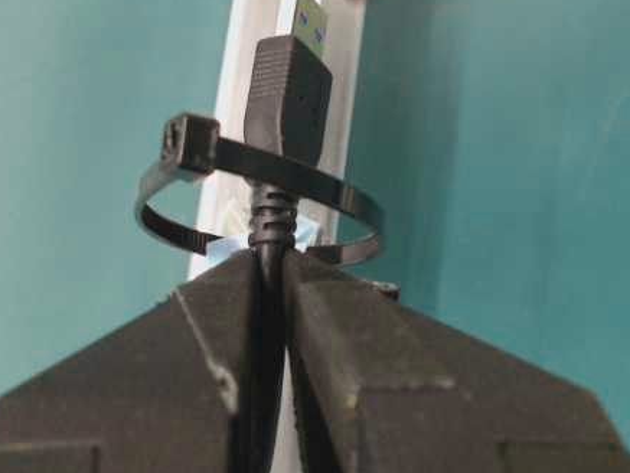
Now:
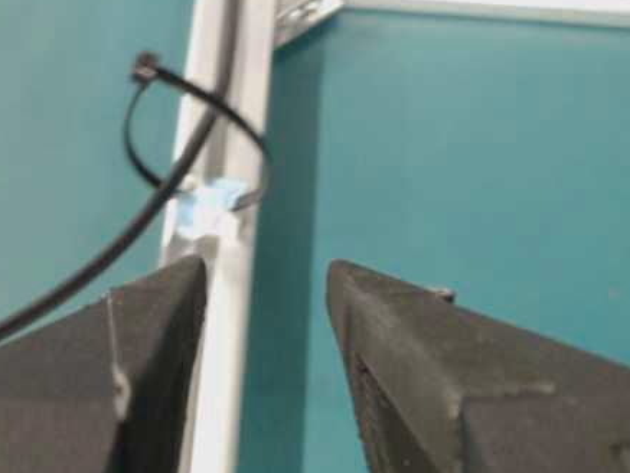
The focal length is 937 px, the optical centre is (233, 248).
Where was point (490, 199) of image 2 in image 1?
out of view
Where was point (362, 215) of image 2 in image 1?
[487, 235]
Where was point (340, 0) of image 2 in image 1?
out of view
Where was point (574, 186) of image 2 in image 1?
out of view
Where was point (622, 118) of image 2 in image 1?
out of view
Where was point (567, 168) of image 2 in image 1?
out of view
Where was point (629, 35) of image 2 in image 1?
out of view
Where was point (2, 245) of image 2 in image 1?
out of view
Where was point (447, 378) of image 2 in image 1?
on the gripper
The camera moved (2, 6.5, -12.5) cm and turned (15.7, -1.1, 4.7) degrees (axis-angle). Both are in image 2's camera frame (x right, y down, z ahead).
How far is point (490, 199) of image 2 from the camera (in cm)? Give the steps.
Same point in image 1: out of view, so can't triangulate
Depth ≈ 34.8 cm
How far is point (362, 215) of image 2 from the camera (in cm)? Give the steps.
Same point in image 1: (487, 235)
Lens distortion: small
Without the rotation = (487, 235) rotated by (-15.7, 1.1, -4.7) degrees = (524, 475)
Shift in y = 475 - 215 = 260 px
Pixels from centre = 475 - 248 = 227 px
Depth = (focal length · move down - pixels from centre · move ahead) / shift = (937 · 6.5 - 227 · (-12.5)) / 260 = (6090.5 - (-2837.5)) / 260 = 8928 / 260 = 34.3 cm
